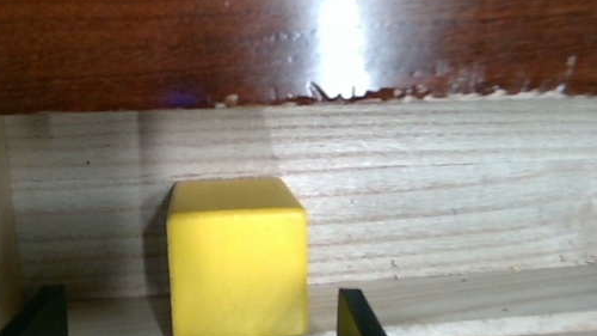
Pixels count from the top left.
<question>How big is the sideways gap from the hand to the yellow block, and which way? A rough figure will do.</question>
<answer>right: 0.01 m</answer>
